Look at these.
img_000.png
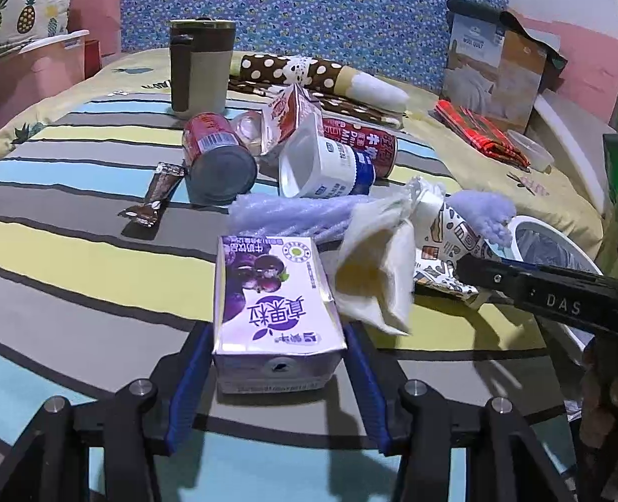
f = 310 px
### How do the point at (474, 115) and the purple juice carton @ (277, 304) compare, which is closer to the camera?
the purple juice carton @ (277, 304)

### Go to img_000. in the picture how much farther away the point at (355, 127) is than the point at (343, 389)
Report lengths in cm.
about 14.4 cm

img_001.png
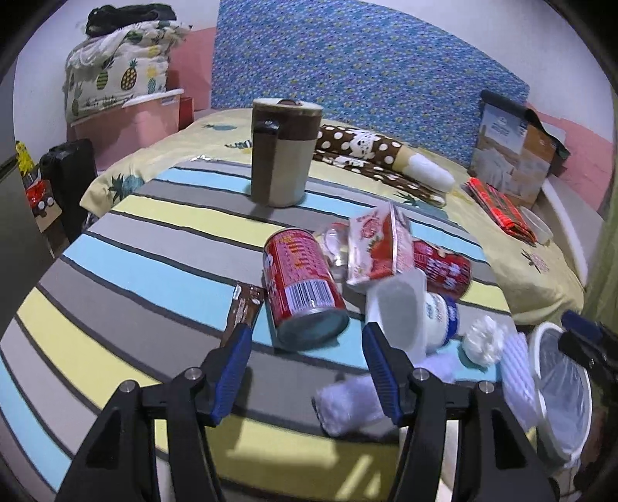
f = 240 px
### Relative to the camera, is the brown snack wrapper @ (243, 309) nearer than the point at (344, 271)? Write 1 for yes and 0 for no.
1

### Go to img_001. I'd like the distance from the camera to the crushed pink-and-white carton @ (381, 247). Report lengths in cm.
about 18.7 cm

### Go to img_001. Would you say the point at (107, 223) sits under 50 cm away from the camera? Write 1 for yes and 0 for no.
1

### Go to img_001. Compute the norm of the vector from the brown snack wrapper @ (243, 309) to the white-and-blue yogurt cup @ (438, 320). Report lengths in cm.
about 14.4 cm

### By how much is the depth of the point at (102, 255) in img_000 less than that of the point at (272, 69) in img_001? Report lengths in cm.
80.3 cm

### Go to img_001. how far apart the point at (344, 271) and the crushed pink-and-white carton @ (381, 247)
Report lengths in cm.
about 4.4 cm

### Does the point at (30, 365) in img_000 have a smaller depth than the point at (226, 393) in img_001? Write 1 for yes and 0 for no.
0

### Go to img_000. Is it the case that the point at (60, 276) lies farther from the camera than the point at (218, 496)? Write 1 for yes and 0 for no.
1

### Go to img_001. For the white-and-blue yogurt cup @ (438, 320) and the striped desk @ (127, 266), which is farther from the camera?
the striped desk

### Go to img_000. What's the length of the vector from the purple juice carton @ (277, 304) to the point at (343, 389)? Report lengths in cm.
about 5.9 cm

